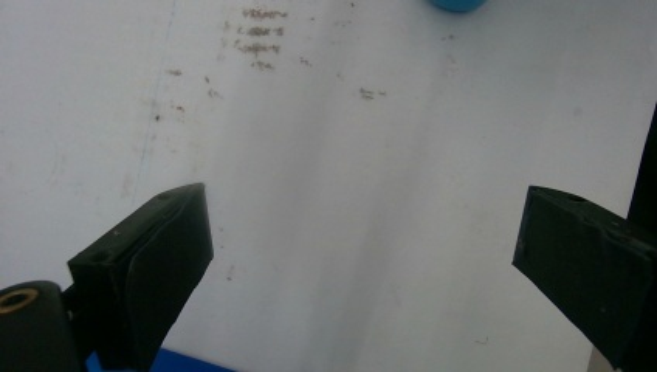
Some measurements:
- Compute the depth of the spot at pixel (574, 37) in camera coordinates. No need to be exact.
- 20 centimetres
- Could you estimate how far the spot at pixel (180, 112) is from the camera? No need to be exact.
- 22 centimetres
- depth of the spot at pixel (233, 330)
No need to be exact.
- 22 centimetres
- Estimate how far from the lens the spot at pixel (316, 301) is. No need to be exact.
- 21 centimetres
